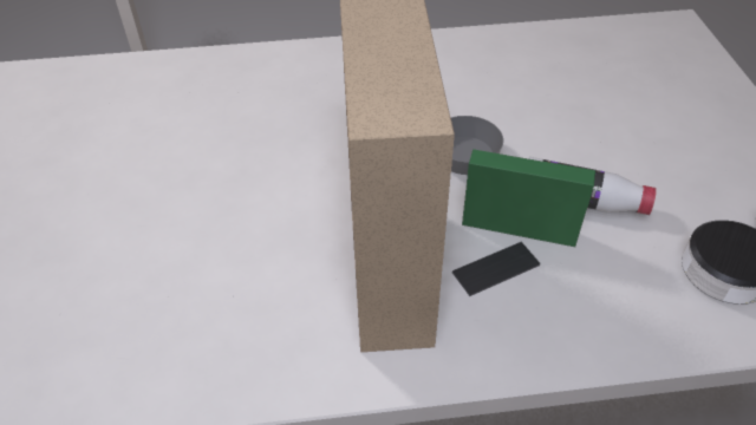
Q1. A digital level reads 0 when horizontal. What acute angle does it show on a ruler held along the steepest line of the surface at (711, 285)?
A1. 90°

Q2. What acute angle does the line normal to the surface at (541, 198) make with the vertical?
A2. 90°

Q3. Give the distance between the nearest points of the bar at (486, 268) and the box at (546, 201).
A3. 0.9 cm

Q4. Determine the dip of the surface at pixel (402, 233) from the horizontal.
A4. 90°

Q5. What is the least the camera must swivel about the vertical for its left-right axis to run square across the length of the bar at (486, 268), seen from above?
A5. 64°

